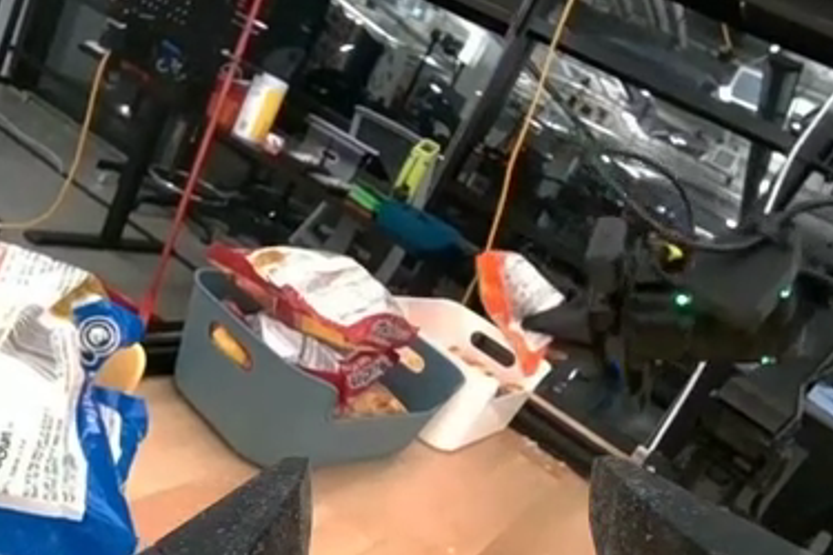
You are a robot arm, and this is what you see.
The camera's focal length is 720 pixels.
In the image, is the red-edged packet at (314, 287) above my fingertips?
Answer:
yes
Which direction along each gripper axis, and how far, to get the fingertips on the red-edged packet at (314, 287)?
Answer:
5.5 cm to the left, 5.9 cm down, 35.0 cm forward
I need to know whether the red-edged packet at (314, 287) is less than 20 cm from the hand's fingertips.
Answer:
no
